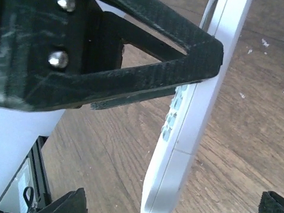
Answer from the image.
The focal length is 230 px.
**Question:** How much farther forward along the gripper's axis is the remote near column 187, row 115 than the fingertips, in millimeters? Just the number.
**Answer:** 26

